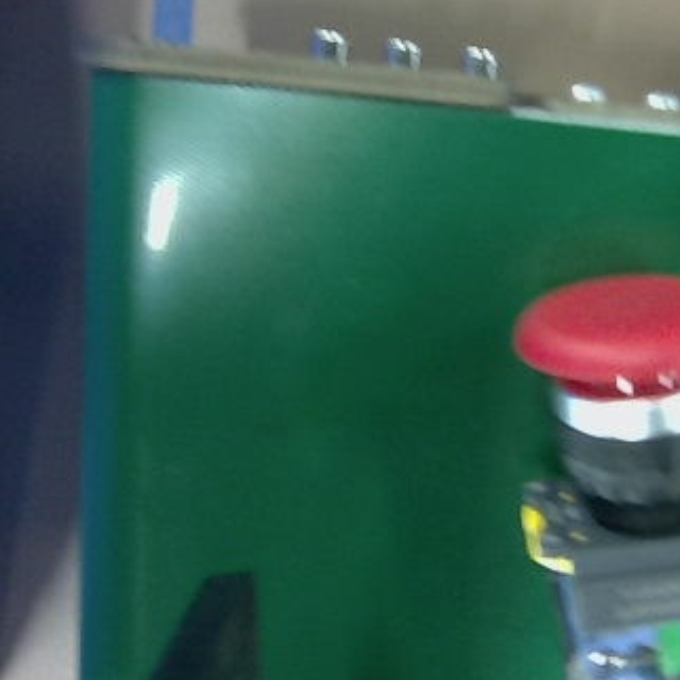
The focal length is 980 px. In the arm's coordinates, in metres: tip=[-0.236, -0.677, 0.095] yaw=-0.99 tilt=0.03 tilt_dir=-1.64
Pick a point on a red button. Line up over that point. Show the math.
Red button: at (647, 330)
Going straight down, the gripper lands at: (522, 514)
Error right in the image ≈ 0.023 m
Error up in the image ≈ 0.039 m
Image right, in the arm's axes = (cos(yaw), sin(yaw)) = (cos(-0.99), sin(-0.99)) = (0.549, -0.836)
Image up, in the arm's axes = (-sin(yaw), cos(yaw)) = (0.836, 0.549)
Move = error right × image right + error up × image up = 0.023 × (0.549, -0.836) + 0.039 × (0.836, 0.549) = (0.045, 0.002) m
Target = tip + move = (-0.236, -0.677) + (0.045, 0.002) = (-0.191, -0.675) m
Distance to move = √(0.045² + 0.002²) = 0.045 m
Lined up already (within 0.02 m)? 0.045 ≥ 0.02, so no
